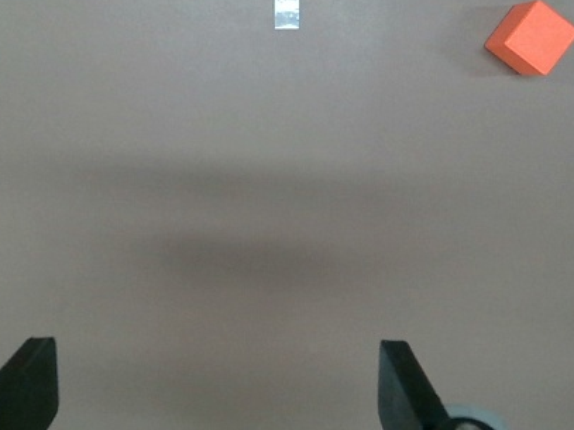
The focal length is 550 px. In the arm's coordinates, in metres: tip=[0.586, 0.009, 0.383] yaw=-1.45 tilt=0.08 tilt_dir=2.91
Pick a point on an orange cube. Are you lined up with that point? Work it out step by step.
Orange cube: at (533, 38)
Going straight down, the gripper lands at: (254, 145)
Offset right in the picture ~ 0.253 m
Offset up in the picture ~ 0.098 m
Picture right, in the arm's axes = (cos(yaw), sin(yaw)) = (cos(-1.45), sin(-1.45)) = (0.121, -0.993)
Picture up, in the arm's axes = (-sin(yaw), cos(yaw)) = (0.993, 0.121)
Move = offset right * picture right + offset up * picture up = 0.253 * (0.121, -0.993) + 0.098 * (0.993, 0.121) = (0.128, -0.239) m
Target = tip + move = (0.586, 0.009) + (0.128, -0.239) = (0.714, -0.230) m
Length of the move = sqrt(0.128**2 + (-0.239)**2) = 0.271 m
Lined up (within 0.02 m)? 0.271 >= 0.02, so no
